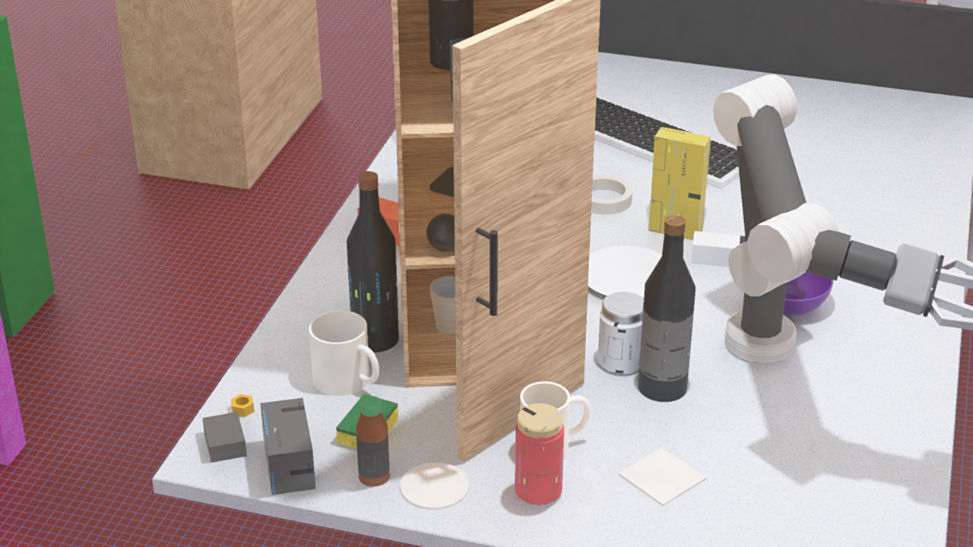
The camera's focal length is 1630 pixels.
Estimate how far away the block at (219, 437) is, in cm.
233.5
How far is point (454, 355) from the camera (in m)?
2.574
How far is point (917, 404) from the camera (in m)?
2.480
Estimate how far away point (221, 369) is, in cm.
371.4
